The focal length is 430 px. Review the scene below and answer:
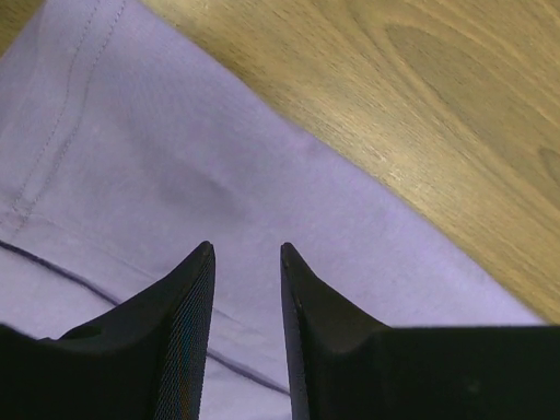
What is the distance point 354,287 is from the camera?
203 mm

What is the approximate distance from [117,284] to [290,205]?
8.0 centimetres

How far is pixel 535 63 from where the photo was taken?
7.29 inches

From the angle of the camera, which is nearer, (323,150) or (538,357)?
(538,357)

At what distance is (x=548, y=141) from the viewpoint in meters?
0.199

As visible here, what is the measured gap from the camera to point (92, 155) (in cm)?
15.9

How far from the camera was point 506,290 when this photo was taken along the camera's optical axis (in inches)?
8.74

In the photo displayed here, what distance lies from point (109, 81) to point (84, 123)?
1.9 centimetres

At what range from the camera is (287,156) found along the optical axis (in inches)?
6.74

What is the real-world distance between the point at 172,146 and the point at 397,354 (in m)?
0.141

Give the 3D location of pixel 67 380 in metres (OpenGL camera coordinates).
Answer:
(-0.023, -0.019, -0.046)

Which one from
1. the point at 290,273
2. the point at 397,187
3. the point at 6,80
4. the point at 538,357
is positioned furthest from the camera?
the point at 397,187

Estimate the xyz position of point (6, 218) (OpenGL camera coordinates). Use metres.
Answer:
(-0.104, -0.003, -0.157)

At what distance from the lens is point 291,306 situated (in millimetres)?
96

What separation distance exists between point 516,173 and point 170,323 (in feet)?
0.595

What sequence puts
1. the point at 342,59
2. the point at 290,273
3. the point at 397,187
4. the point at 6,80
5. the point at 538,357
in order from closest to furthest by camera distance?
the point at 538,357 → the point at 290,273 → the point at 6,80 → the point at 342,59 → the point at 397,187

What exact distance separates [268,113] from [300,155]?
0.076ft

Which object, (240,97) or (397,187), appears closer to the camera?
(240,97)

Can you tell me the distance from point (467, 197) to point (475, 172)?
0.012 meters

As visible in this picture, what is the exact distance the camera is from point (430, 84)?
0.179 m

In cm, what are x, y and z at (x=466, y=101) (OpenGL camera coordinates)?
(8.0, 4.7, -18.4)

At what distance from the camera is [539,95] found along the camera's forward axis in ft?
0.625

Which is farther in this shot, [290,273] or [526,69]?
[526,69]
